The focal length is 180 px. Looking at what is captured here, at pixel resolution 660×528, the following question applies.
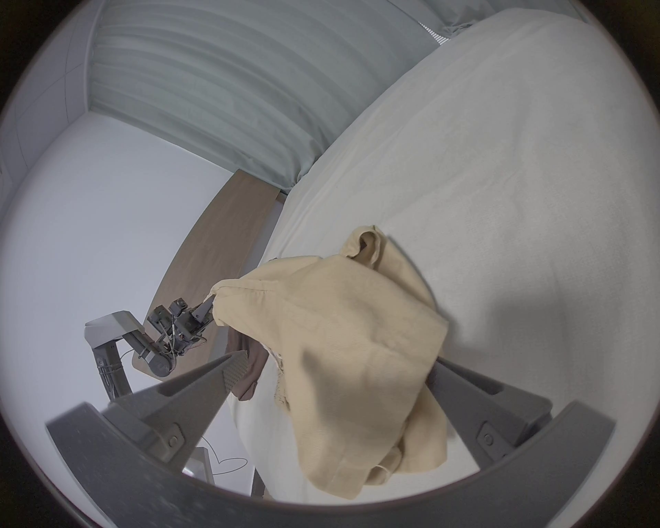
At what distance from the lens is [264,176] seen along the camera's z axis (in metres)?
1.283

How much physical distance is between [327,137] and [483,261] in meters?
1.207

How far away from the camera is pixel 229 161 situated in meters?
1.154

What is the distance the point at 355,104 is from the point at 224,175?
111.2 cm

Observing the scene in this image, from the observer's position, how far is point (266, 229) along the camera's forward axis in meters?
1.237

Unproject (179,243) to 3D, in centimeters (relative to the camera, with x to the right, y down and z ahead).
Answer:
(-93.3, -13.2, 90.3)

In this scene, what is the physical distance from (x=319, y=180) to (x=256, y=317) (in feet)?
2.127

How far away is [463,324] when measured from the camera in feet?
0.375

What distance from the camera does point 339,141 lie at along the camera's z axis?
0.836 m

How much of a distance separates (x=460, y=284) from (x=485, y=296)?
25 mm

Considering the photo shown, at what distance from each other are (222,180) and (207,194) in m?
0.186

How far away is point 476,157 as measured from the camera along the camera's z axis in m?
0.149

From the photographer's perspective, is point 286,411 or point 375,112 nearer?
point 286,411

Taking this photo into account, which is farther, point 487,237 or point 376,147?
point 376,147

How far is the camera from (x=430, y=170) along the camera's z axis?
8.21 inches

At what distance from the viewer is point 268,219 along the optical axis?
50.13 inches

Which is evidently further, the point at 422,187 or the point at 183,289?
the point at 183,289

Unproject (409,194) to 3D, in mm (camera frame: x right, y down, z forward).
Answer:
(112, -97, 228)

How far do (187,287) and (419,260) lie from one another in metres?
1.090

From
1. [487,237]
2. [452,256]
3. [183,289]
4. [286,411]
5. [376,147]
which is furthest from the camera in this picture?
[183,289]

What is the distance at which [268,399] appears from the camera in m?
0.309

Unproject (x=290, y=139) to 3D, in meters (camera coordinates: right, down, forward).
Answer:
(-0.257, -0.831, 1.029)

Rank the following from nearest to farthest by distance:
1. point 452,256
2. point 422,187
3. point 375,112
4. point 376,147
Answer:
point 452,256 → point 422,187 → point 376,147 → point 375,112
